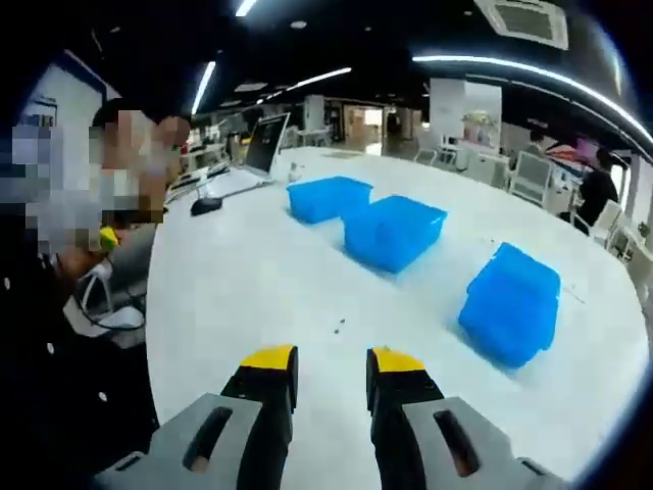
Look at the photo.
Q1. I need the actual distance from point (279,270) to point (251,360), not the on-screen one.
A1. approx. 299 mm

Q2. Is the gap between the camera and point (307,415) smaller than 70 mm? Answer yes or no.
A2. no

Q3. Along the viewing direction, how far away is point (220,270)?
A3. approx. 376 mm

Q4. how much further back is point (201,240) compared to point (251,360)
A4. approx. 420 mm

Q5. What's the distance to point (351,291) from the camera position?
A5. approx. 326 mm

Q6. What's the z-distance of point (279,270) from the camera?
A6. approx. 383 mm

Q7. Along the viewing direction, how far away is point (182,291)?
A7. approx. 303 mm

